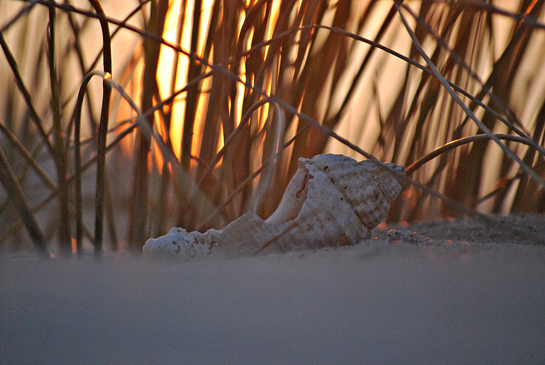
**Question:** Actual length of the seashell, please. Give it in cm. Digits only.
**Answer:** 9.5

